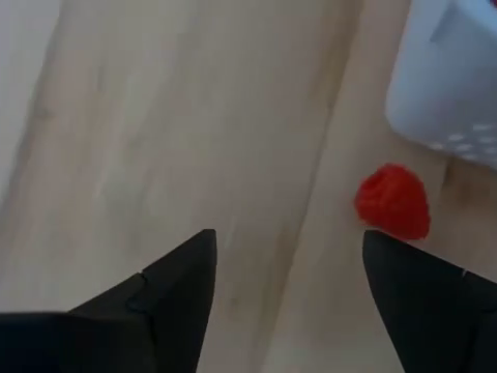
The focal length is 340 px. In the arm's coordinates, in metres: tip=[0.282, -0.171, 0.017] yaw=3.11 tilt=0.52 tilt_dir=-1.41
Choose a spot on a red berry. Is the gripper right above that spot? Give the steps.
Red berry: at (393, 202)
Going straight down, the gripper lands at: (292, 247)
Error right in the picture ≈ 0.036 m
Error up in the picture ≈ 0.016 m
Picture right, in the arm's axes = (cos(yaw), sin(yaw)) = (cos(3.11), sin(3.11)) = (-1.000, 0.032)
Picture up, in the arm's axes = (-sin(yaw), cos(yaw)) = (-0.032, -1.000)
Move = error right · picture right + error up · picture up = 0.036 · (-1.000, 0.032) + 0.016 · (-0.032, -1.000) = (-0.037, -0.015) m
New position = tip + move = (0.282, -0.171) + (-0.037, -0.015) = (0.245, -0.186) m
Distance to move = √((-0.037)² + (-0.015)²) = 0.040 m
Lined up (within 0.02 m)? 0.040 ≥ 0.02, so no
